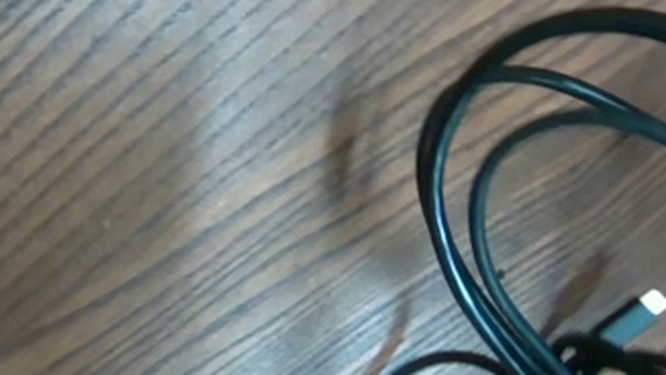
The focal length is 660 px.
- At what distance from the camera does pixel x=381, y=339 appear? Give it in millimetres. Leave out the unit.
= 253
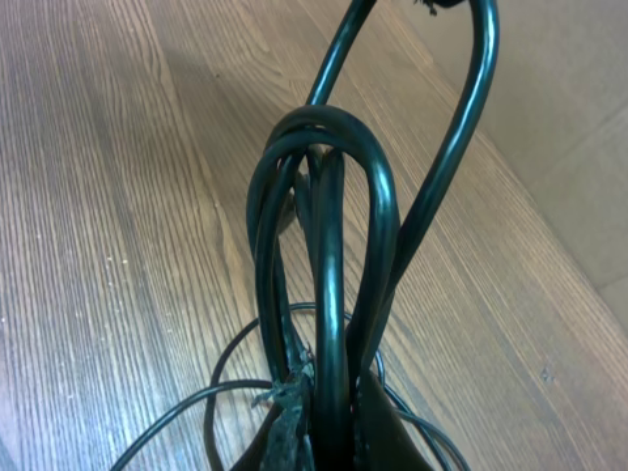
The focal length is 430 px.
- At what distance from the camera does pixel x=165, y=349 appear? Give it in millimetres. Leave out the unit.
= 309
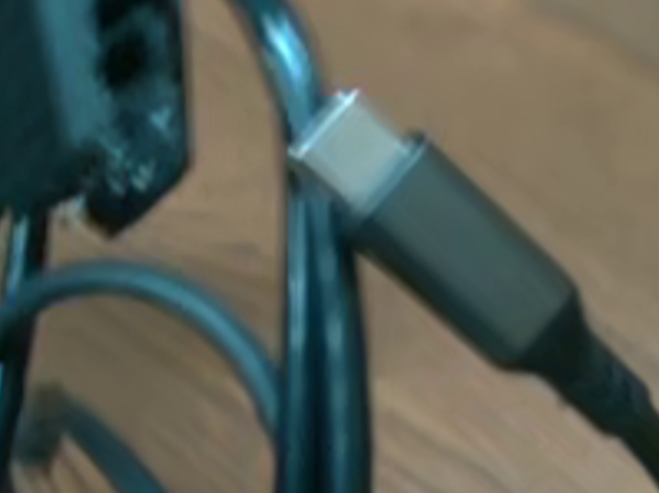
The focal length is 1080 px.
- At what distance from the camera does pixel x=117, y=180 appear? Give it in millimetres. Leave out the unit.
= 125
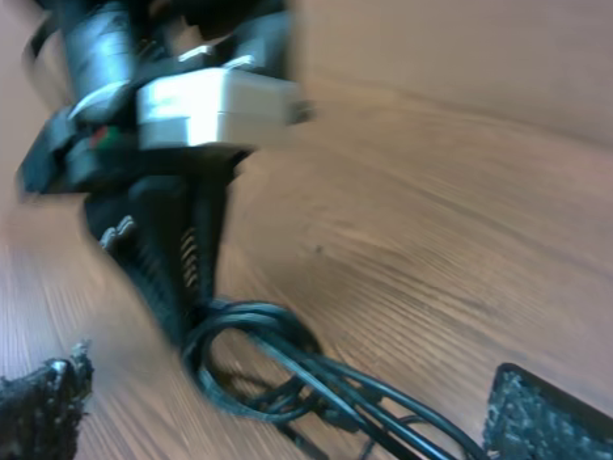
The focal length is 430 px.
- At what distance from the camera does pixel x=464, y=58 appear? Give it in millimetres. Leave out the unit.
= 564
